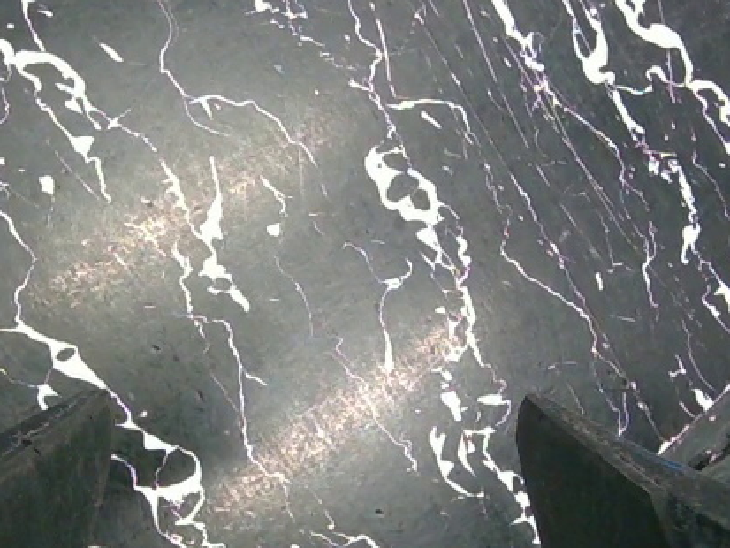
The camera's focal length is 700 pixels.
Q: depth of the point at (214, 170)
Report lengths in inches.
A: Approx. 11.3 inches.
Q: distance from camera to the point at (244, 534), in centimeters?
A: Approx. 27.3 centimeters.
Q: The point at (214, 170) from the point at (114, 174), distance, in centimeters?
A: Approx. 4.0 centimeters.
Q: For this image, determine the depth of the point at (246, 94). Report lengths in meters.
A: Approx. 0.296 meters.
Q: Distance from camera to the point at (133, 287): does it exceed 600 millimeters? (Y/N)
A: N.
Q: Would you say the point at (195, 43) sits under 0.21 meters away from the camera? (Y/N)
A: N.
